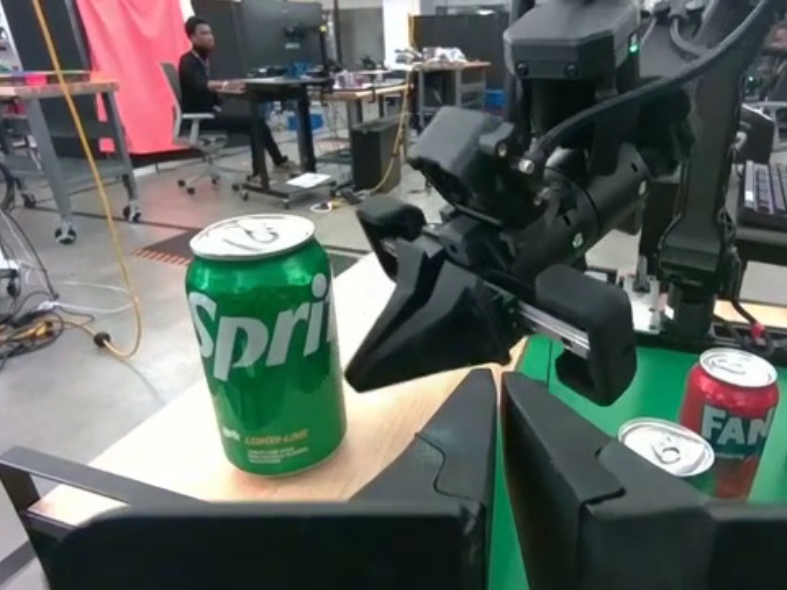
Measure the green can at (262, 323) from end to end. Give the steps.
Actual size ≈ 13.1 cm
Endpoints: (251, 215), (279, 474)
Apparent size = √((279 − 251)² + (474 − 215)²) = 261 px
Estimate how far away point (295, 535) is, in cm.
3.5
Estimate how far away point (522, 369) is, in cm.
61.9
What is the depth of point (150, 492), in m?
0.224
